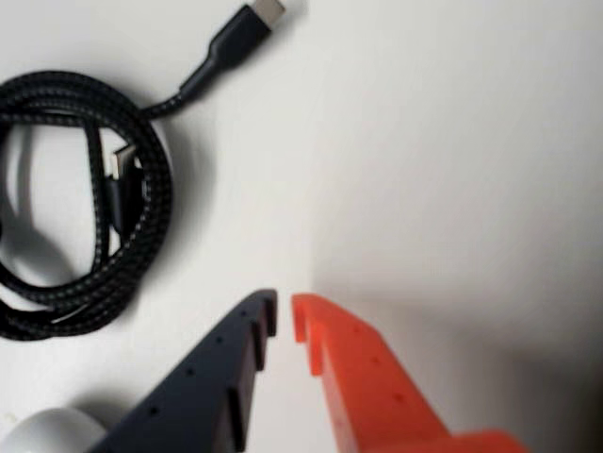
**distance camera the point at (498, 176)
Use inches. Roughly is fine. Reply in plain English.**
7 inches from the camera.

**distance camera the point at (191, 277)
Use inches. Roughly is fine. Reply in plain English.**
7 inches from the camera.

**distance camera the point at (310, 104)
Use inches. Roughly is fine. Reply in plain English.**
7 inches from the camera.

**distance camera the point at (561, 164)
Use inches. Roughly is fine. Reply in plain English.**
6 inches from the camera.

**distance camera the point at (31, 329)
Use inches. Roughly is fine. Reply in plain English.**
7 inches from the camera.

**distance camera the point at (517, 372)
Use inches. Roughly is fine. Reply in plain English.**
6 inches from the camera.

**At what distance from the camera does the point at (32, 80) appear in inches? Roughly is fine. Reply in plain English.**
7 inches, roughly.

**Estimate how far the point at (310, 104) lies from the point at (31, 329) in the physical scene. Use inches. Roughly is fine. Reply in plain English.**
Best guess: 3 inches.

